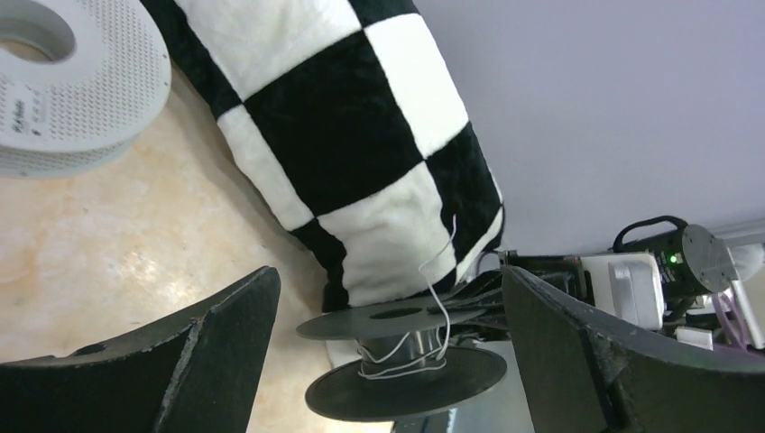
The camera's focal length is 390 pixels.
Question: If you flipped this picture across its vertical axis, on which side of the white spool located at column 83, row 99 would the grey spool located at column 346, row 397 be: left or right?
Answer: left

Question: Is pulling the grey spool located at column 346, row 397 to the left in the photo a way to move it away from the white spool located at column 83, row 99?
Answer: no

